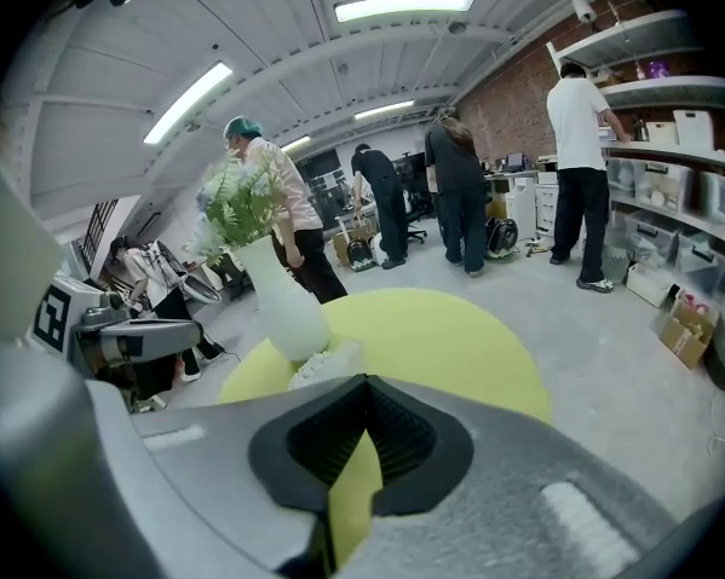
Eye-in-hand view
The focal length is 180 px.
> Who's farther from the camera here, pixel (477, 273) or pixel (374, 122)?
pixel (374, 122)
> How far is pixel (498, 307) from me, looking through this camera?
roughly 1.07 m
> Tell me the distance from the viewpoint to pixel (401, 254).
roughly 2.18 m
> Checking: how far is pixel (211, 270) from my camera right now?
roughly 2.96 m
> Measure how far pixel (477, 273) and pixel (498, 307) are from each other.
roughly 0.47 m
> Need depth of pixel (414, 325) from the camera.
roughly 0.28 m
> distance from camera to pixel (409, 253)?
roughly 2.41 m
